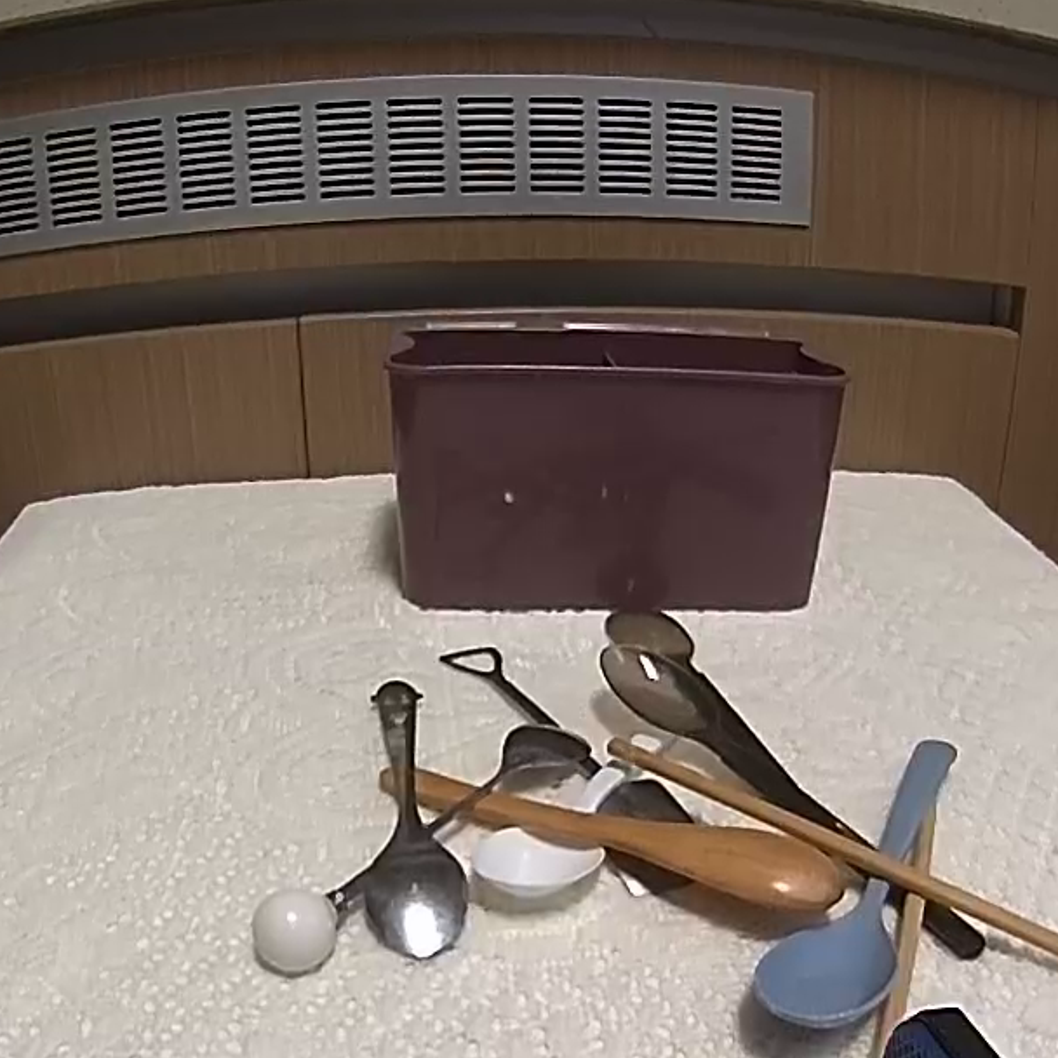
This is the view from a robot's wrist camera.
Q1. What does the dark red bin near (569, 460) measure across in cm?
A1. The width of the dark red bin near (569, 460) is 17.8 centimeters.

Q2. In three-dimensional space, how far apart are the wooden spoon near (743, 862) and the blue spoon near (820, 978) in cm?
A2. Going straight from the wooden spoon near (743, 862) to the blue spoon near (820, 978) covers 4.0 centimeters.

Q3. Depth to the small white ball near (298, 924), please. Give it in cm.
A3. From the look of it, the small white ball near (298, 924) is 27.0 centimeters from the camera.

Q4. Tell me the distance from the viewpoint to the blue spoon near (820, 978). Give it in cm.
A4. The camera sees the blue spoon near (820, 978) at a depth of 24.7 centimeters.

